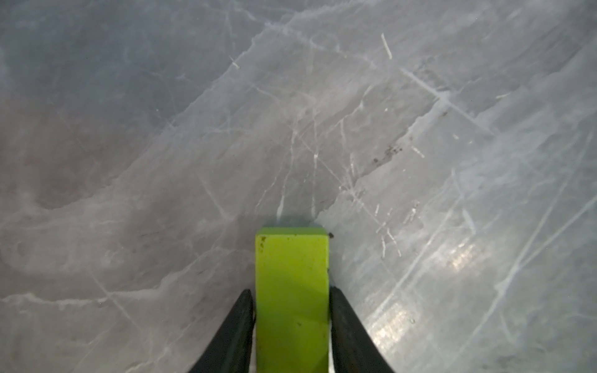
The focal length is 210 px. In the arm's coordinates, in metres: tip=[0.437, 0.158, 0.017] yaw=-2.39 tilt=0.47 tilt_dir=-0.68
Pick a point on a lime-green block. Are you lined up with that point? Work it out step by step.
Lime-green block: pixel (292, 265)
Going straight down, the gripper lands at: (293, 301)
Offset right in the picture ~ 0.000 m
Offset up in the picture ~ 0.019 m
Picture right, in the arm's axes = (cos(yaw), sin(yaw)) = (cos(-2.39), sin(-2.39)) = (-0.731, -0.683)
Picture up, in the arm's axes = (-sin(yaw), cos(yaw)) = (0.683, -0.731)
Move = offset right * picture right + offset up * picture up = 0.000 * (-0.731, -0.683) + 0.019 * (0.683, -0.731) = (0.013, -0.014) m
New position = tip + move = (0.437, 0.158) + (0.013, -0.014) = (0.450, 0.144) m
Length of the move = sqrt(0.013**2 + (-0.014)**2) = 0.019 m
Lined up (within 0.02 m)? 0.019 < 0.02, so yes
